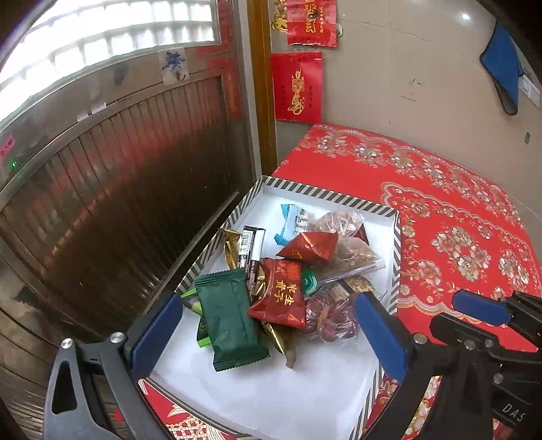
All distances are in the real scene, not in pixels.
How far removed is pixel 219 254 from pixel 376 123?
645 millimetres

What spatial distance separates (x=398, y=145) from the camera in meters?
0.516

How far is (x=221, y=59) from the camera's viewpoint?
402mm

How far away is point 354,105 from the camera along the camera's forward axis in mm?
546

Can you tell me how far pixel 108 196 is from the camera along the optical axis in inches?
11.48

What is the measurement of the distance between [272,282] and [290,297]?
0.074 ft

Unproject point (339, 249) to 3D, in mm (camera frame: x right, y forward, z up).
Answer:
(76, 210, -17)

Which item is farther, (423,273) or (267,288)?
(423,273)

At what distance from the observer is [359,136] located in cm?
54.9

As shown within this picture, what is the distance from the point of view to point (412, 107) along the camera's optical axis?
451 mm

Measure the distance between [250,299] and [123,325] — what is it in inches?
16.23

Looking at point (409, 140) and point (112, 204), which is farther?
point (409, 140)

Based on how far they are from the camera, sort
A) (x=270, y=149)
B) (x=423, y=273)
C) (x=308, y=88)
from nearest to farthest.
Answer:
1. (x=423, y=273)
2. (x=308, y=88)
3. (x=270, y=149)

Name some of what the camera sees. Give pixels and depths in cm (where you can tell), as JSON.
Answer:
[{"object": "dark slatted metal door", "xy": [119, 190], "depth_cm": 31.1}, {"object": "red flowered tablecloth", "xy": [457, 210]}, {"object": "red triangular packet", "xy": [310, 245], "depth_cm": 19.7}, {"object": "green packet", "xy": [230, 325], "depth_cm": 17.5}]

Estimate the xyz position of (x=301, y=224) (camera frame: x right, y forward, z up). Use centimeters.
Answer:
(4.5, 27.6, 1.1)

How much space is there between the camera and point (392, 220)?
278 millimetres

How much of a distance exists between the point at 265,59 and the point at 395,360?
2.514 ft

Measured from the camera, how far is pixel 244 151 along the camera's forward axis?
0.694 metres
